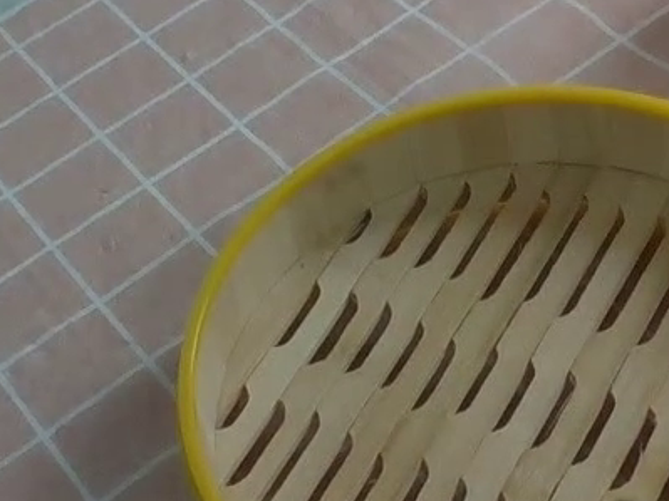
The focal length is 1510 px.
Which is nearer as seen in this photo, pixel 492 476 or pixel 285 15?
pixel 492 476

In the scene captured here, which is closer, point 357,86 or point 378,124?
point 378,124

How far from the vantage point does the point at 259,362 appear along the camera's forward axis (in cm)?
53.6

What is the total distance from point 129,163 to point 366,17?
126 millimetres

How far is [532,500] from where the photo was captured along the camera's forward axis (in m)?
0.488

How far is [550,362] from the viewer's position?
1.702 feet

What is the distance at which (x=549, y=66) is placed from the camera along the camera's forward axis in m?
0.641

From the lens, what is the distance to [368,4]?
0.683 meters

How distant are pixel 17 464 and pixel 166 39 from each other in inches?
8.87

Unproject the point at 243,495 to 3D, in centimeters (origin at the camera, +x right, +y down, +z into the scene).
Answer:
(-3.0, 8.1, 50.3)

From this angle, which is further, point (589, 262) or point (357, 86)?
point (357, 86)

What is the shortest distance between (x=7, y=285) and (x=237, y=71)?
14.3 centimetres

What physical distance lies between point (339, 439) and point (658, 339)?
0.111m

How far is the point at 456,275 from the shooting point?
55.1 centimetres

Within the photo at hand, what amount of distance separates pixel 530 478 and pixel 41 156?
27.5 cm

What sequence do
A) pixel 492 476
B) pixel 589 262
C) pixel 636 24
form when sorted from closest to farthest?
pixel 492 476 < pixel 589 262 < pixel 636 24

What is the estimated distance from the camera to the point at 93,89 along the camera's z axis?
0.677 metres

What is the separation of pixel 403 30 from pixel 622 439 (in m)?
0.241

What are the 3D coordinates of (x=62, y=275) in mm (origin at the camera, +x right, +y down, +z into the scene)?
(-111, 10, 611)

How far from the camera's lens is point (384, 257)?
56.0 cm

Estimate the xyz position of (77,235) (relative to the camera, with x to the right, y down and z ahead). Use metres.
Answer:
(-0.107, -0.006, 0.624)

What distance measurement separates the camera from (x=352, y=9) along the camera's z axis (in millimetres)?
683

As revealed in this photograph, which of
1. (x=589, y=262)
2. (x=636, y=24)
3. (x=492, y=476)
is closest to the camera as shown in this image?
(x=492, y=476)
